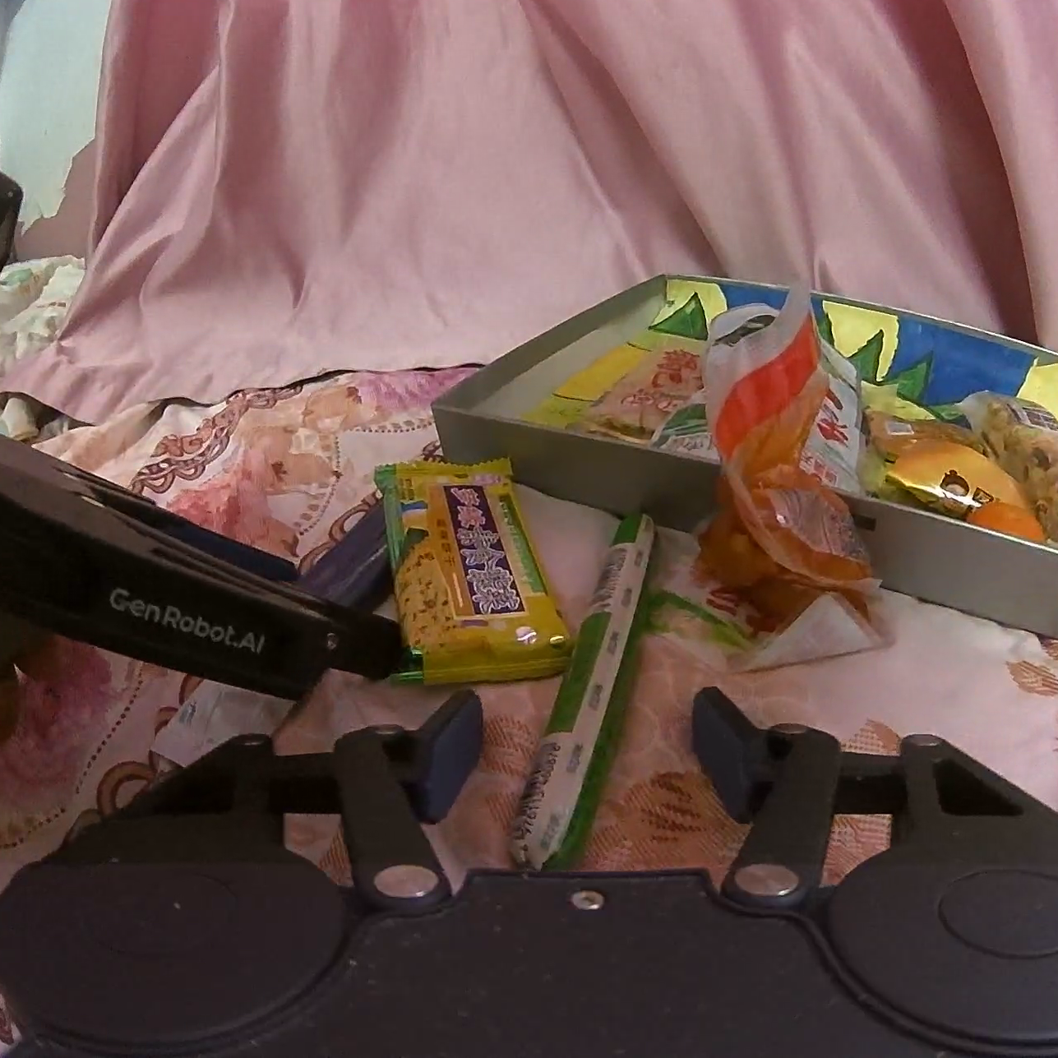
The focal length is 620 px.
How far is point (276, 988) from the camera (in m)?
0.037
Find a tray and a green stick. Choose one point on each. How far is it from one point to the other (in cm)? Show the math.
Tray: pixel (992, 565), depth ≈ 16.4 cm
Green stick: pixel (593, 672), depth ≈ 16.0 cm
Difference across the image ≈ 12.9 cm
Depth difference = 16.4 - 16.0 = 0.4 cm
Total distance = √(difference across the image² + depth difference²) = √(12.9² + 0.4²) = 12.9 cm
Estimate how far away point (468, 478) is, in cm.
23.7
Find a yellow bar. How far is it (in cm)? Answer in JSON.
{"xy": [470, 586], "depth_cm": 18.9}
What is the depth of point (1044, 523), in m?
0.187
